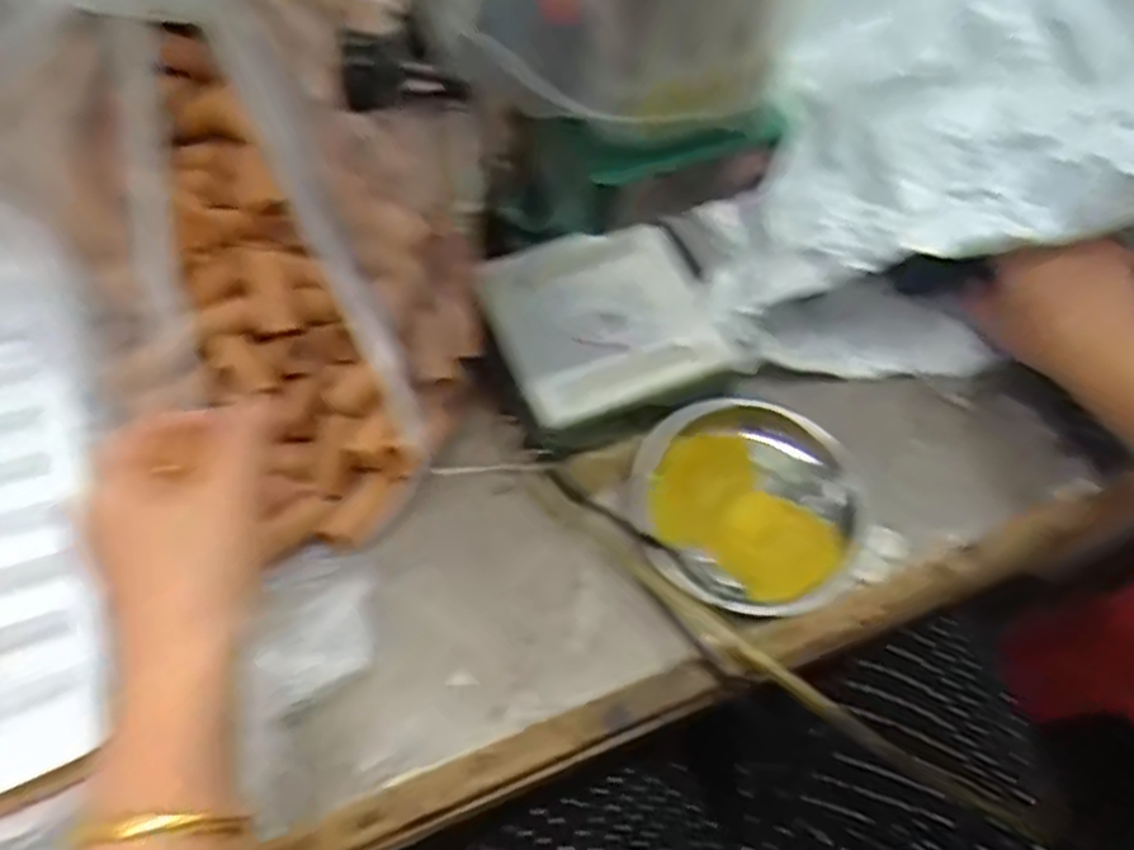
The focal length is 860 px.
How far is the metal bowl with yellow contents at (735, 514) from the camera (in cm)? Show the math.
Edges: (626, 504), (862, 504)
Real size ≈ 13.6 cm
Size in the image = 862 - 626 = 236 px
Depth = focal length * real size / size in the image = 860 * 13.6 / 236 = 49.6 cm
